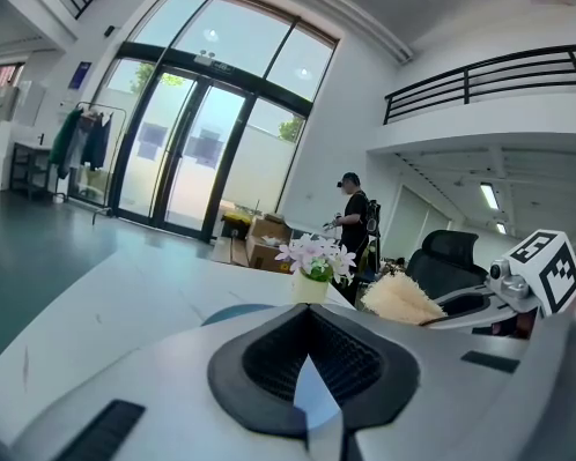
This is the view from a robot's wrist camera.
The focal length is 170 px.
the surface at x=181, y=202 distance from viewpoint = 2.41 m.
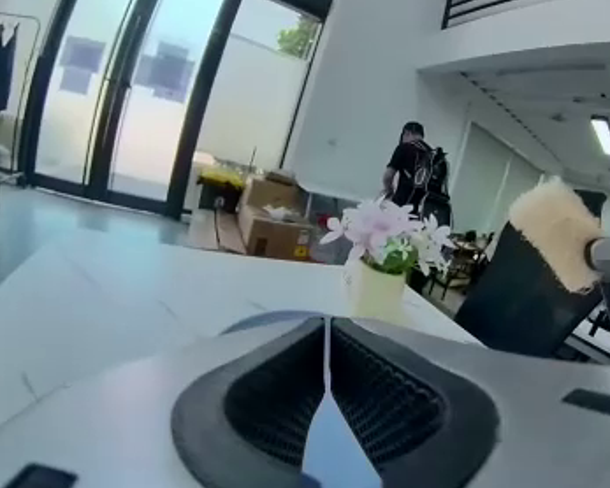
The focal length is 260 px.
the surface at x=331, y=250 distance from viewpoint = 2.12 m.
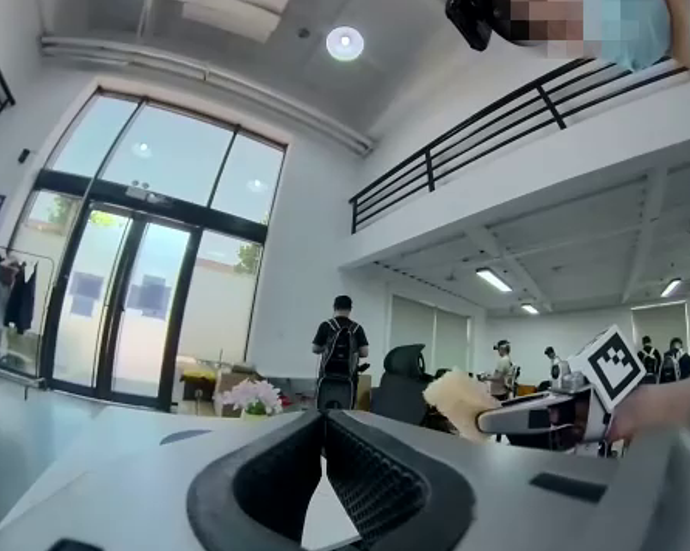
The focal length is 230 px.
the surface at x=181, y=205 distance from viewpoint = 2.70 m.
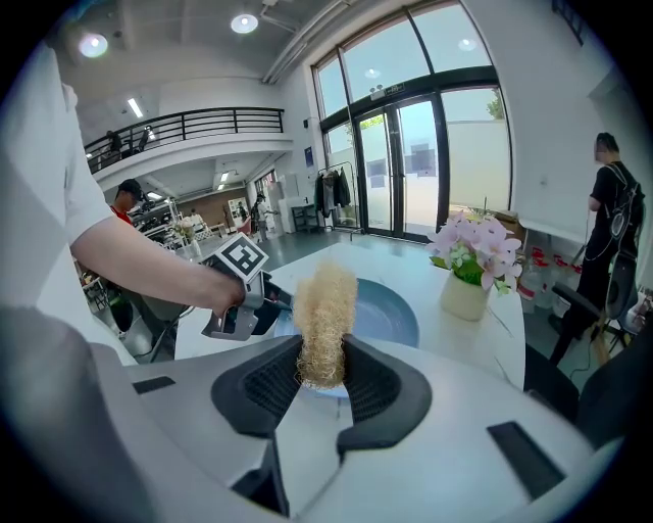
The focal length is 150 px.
the surface at x=211, y=207 distance from viewpoint = 5.07 m.
